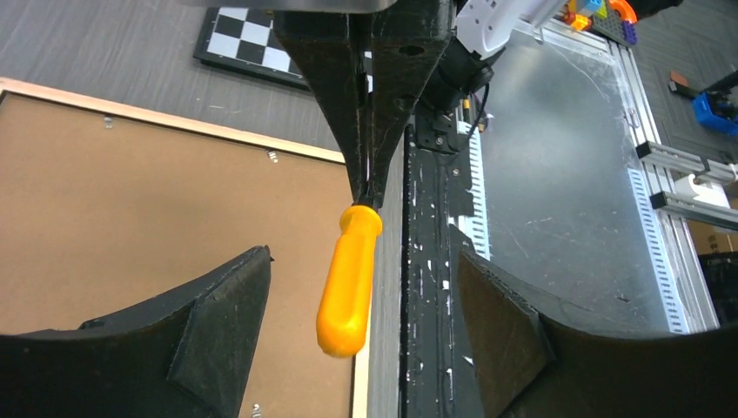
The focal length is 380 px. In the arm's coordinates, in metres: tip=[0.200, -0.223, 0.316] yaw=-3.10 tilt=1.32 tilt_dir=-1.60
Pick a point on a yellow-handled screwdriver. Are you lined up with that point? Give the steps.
Yellow-handled screwdriver: at (342, 321)
Going straight down, the gripper lands at: (362, 256)
Offset right in the picture ≈ -0.013 m
Offset up in the picture ≈ -0.029 m
Picture right, in the arm's axes = (cos(yaw), sin(yaw)) = (cos(-3.10), sin(-3.10)) = (-0.999, -0.042)
Picture up, in the arm's axes = (-sin(yaw), cos(yaw)) = (0.042, -0.999)
Move = offset right · picture right + offset up · picture up = -0.013 · (-0.999, -0.042) + (-0.029) · (0.042, -0.999) = (0.012, 0.030) m
New position = tip + move = (0.200, -0.223) + (0.012, 0.030) = (0.212, -0.193) m
Length of the move = √(0.012² + 0.030²) = 0.032 m
Lined up (within 0.02 m)? 0.032 ≥ 0.02, so no
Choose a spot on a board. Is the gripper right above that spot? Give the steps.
Board: at (147, 192)
Going straight down, the gripper lands at: (362, 256)
Offset right in the picture ≈ -0.166 m
Offset up in the picture ≈ 0.147 m
Picture right, in the arm's axes = (cos(yaw), sin(yaw)) = (cos(-3.10), sin(-3.10)) = (-0.999, -0.042)
Picture up, in the arm's axes = (-sin(yaw), cos(yaw)) = (0.042, -0.999)
Move = offset right · picture right + offset up · picture up = -0.166 · (-0.999, -0.042) + 0.147 · (0.042, -0.999) = (0.172, -0.140) m
New position = tip + move = (0.200, -0.223) + (0.172, -0.140) = (0.372, -0.363) m
Length of the move = √(0.172² + (-0.140)²) = 0.222 m
Lined up (within 0.02 m)? 0.222 ≥ 0.02, so no
